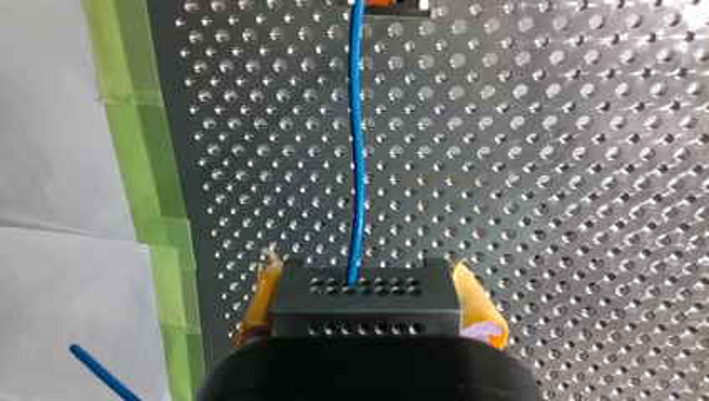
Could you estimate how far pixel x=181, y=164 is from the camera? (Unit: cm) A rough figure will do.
39

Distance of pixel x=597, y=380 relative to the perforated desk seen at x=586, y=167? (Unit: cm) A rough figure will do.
17

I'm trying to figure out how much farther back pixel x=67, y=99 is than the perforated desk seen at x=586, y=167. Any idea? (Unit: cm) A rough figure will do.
6

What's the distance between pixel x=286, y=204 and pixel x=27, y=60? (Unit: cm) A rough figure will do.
23

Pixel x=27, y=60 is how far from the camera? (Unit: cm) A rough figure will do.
39

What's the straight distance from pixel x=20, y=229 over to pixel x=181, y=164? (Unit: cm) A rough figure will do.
19

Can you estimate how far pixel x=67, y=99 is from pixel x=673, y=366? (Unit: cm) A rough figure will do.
50

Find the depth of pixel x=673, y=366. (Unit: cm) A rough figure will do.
37

